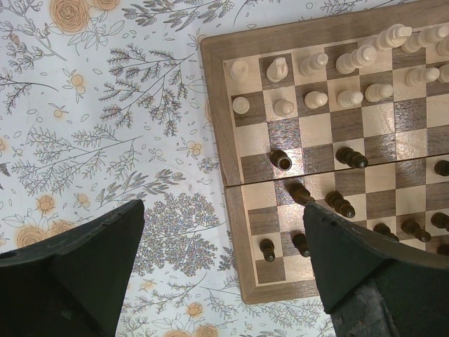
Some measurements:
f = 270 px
Operator: Which half, top or bottom, does the brown chessmen at (335, 200) occupy after the frame is given a three-quarter turn clockwise?
Robot: top
Operator: Does the right side of the frame lie nearer to the brown chessmen at (335, 200) than the left side does?
Robot: yes
